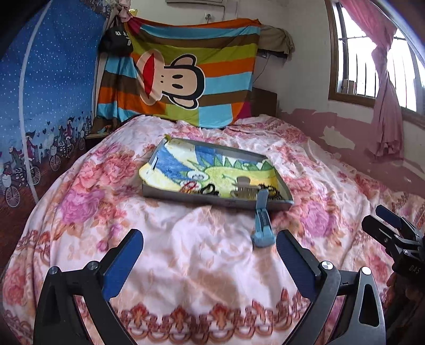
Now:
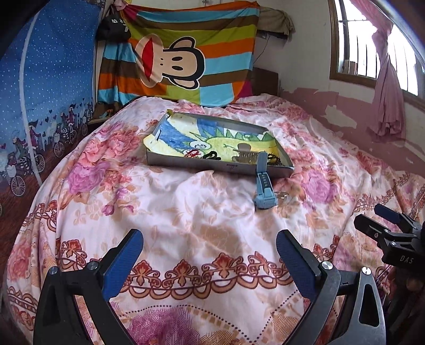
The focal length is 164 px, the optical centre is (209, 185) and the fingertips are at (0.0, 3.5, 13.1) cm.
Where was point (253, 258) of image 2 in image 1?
[250, 310]
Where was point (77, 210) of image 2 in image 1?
[70, 244]
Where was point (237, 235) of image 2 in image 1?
[234, 285]
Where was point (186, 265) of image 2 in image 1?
[184, 312]
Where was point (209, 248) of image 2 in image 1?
[206, 296]
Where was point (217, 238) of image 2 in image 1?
[215, 286]
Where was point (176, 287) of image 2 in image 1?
[173, 332]
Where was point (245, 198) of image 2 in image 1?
[243, 236]
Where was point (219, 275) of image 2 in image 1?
[217, 325]
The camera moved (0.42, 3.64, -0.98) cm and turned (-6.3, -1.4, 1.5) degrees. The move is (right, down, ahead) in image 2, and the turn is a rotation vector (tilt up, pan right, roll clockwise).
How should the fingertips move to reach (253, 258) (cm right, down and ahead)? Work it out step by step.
Match in image 1: (250, 310)
Lens distortion: too large to triangulate
Depth by eye ≈ 14.8 cm
Right of the camera ≈ 4.3 cm
Down from the camera ≈ 7.4 cm
Offset = (right, down, depth) - fingertips = (4.3, 7.4, 14.8) - (0.0, 3.5, 13.1) = (4.3, 3.9, 1.7) cm
Between the fingers? no
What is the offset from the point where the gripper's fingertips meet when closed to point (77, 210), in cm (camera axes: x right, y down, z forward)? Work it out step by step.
Match in image 1: (70, 244)
Lens distortion: too large to triangulate
Depth by eye ≈ 19.1 cm
Right of the camera ≈ -20.7 cm
Down from the camera ≈ 3.9 cm
Offset = (right, down, depth) - fingertips = (-20.7, 3.9, 19.1) - (0.0, 3.5, 13.1) = (-20.7, 0.4, 6.0) cm
Between the fingers? no
